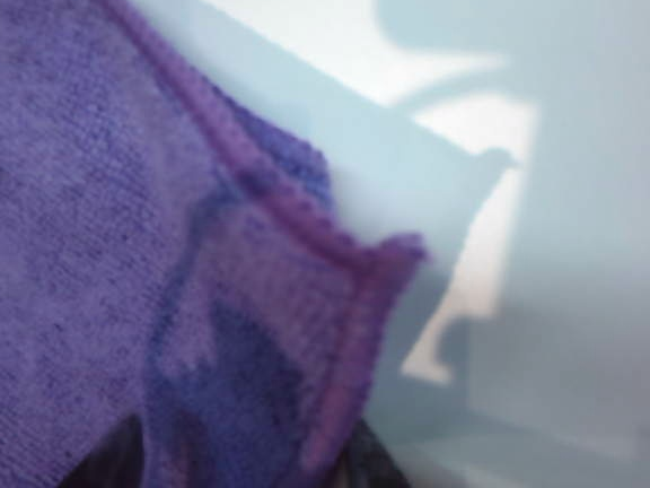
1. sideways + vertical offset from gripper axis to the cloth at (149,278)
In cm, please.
2.4 cm left / 1.1 cm up.
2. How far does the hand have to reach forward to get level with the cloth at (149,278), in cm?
2.6 cm.
